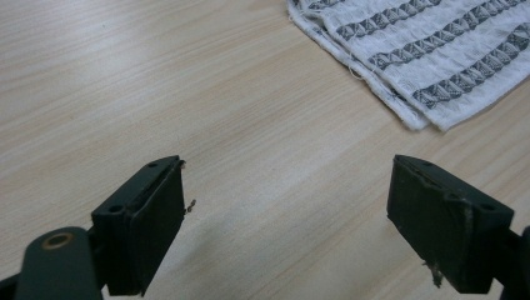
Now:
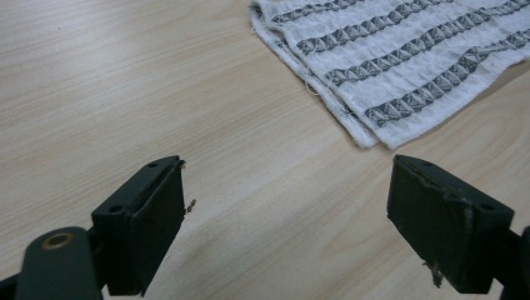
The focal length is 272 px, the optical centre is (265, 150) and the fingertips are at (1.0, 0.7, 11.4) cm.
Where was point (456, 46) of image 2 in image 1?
[503, 24]
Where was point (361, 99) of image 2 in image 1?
[407, 81]
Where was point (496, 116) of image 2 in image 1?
out of view
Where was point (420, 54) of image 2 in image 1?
[465, 34]
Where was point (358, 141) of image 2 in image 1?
[407, 124]
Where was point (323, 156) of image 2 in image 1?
[373, 140]
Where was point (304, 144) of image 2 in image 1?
[353, 128]
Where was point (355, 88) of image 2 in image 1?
[401, 70]
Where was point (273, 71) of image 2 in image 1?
[314, 58]
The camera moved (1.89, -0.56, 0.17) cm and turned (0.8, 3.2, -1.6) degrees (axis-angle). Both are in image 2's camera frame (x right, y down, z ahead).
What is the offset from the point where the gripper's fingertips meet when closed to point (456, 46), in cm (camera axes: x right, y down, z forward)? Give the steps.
Same point in image 1: (503, 24)
Lens distortion: small
Without the rotation = (503, 24) rotated by (-0.8, -3.2, 1.6) degrees = (479, 40)
Parallax in x = 479 - 456 = 23 px
Pixels from centre = 479 - 265 = 214 px
Depth = (focal length * move right - pixels from centre * move ahead) / parallax = (272 * 1.89 - 214 * 0.17) / 23 = (514.08 - 36.38) / 23 = 477.7 / 23 = 20.8 cm
Right of the camera: about 14.8 cm
Down from the camera: about -8.0 cm
Offset = (right, down, depth) - fingertips = (14.8, -8.0, 20.8) - (1.0, 0.7, 11.4) = (13.8, -8.7, 9.4) cm
Would closing now pinch that exact spot? no
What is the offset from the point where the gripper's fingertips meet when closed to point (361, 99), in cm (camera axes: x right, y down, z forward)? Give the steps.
Same point in image 1: (407, 81)
Lens distortion: small
Without the rotation = (407, 81) rotated by (-0.8, -3.2, 1.6) degrees = (390, 90)
Parallax in x = 390 - 361 = 29 px
Pixels from centre = 390 - 265 = 125 px
Depth = (focal length * move right - pixels from centre * move ahead) / parallax = (272 * 1.89 - 125 * 0.17) / 29 = (514.08 - 21.25) / 29 = 492.83 / 29 = 17.0 cm
Right of the camera = (x - centre x) * depth / focal length = (361 - 265) * 17.0 / 272 = 6.0 cm
Down from the camera = (y - centre y) * depth / focal length = (99 - 150) * 17.0 / 272 = -3.2 cm
Offset = (right, down, depth) - fingertips = (6.0, -3.2, 17.0) - (1.0, 0.7, 11.4) = (5.0, -3.9, 5.6) cm
Would closing now pinch that exact spot? no
